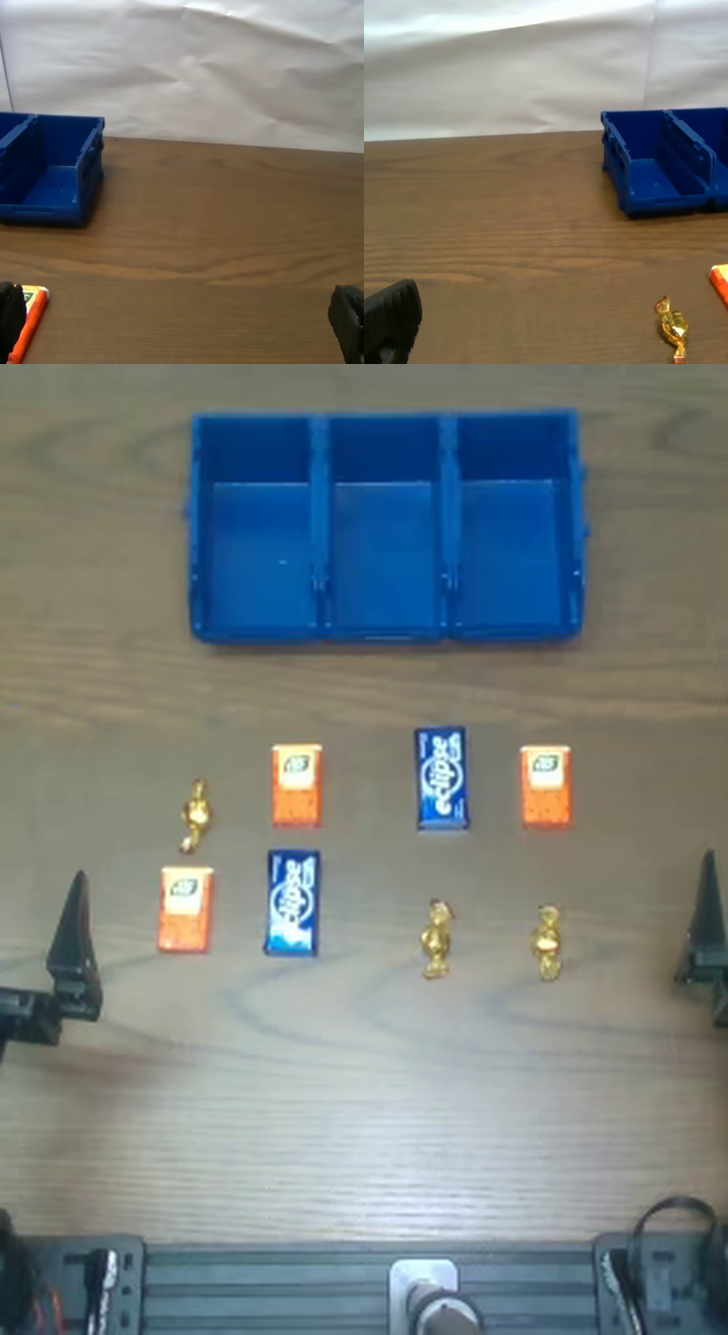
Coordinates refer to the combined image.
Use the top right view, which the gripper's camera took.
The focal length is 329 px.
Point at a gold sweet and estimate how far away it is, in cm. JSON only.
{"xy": [671, 327], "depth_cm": 25.9}
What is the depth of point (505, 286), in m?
0.31
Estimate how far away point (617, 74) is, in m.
0.56
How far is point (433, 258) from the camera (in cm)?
34.0
